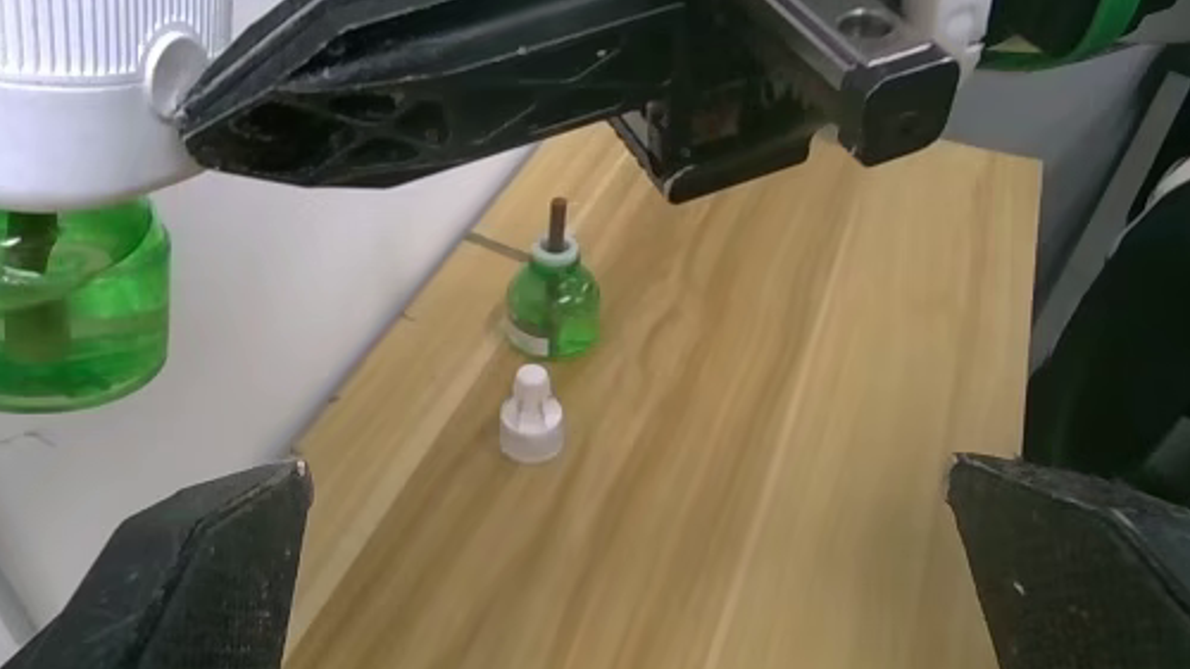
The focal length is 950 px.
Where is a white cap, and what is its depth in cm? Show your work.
Location: (529, 417)
Edges: (500, 414), (562, 414)
Span in pixels = 562 - 500 = 62 px
Physical span ~ 2.5 cm
Depth = focal length * physical span / span in pixels = 950 * 2.5 / 62 = 38.3 cm
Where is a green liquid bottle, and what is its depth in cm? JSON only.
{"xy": [24, 298], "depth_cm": 14.0}
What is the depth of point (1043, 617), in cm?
8.4
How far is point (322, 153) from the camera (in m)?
0.134
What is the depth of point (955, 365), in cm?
44.3
